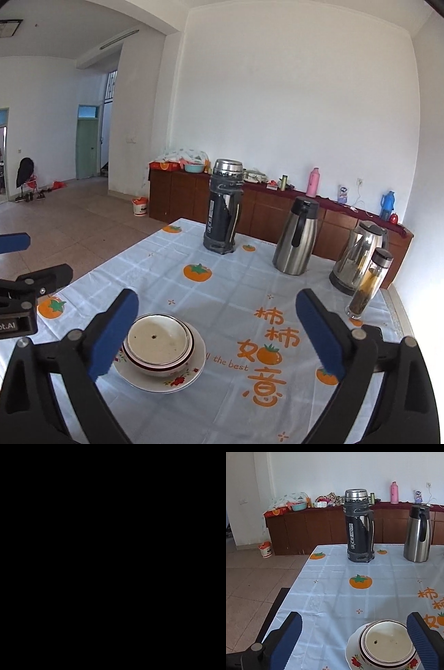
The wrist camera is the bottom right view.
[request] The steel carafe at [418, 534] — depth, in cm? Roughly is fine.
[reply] 67
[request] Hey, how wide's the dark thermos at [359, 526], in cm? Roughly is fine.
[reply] 12
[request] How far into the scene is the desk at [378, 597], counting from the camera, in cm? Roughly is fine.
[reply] 55
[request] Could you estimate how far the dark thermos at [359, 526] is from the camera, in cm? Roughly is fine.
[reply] 68
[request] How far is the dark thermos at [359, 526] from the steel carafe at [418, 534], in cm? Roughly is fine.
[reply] 27
